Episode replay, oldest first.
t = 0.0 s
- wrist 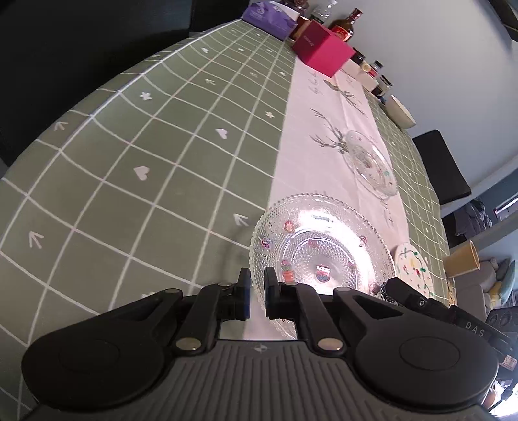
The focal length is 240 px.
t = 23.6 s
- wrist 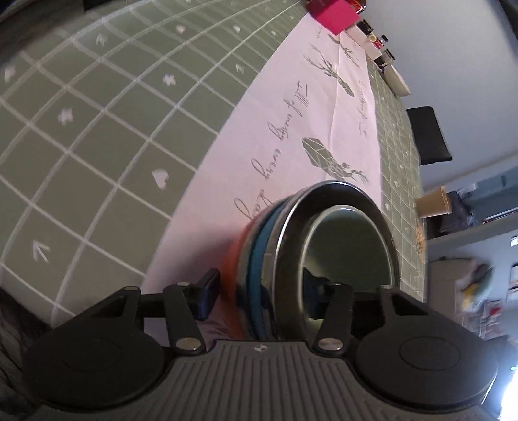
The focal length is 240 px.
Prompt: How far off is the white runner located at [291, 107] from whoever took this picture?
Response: 30.0 cm

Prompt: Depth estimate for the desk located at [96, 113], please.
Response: 15.0 cm

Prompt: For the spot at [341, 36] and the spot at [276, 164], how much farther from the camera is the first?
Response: 39.2 cm

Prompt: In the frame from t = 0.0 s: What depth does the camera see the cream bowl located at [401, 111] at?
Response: 68.9 cm

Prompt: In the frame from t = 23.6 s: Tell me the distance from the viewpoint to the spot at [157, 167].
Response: 17.5 cm

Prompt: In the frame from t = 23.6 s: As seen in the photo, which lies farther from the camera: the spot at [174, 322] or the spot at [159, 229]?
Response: the spot at [159, 229]

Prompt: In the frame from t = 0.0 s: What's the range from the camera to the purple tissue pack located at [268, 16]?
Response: 51.5 cm

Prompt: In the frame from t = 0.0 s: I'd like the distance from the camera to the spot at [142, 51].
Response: 28.1 cm

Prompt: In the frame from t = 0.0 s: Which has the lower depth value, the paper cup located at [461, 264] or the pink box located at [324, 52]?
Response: the paper cup

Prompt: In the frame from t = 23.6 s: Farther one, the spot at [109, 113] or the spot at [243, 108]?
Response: the spot at [243, 108]

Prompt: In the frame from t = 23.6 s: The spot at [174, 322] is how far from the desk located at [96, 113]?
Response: 17.5 cm

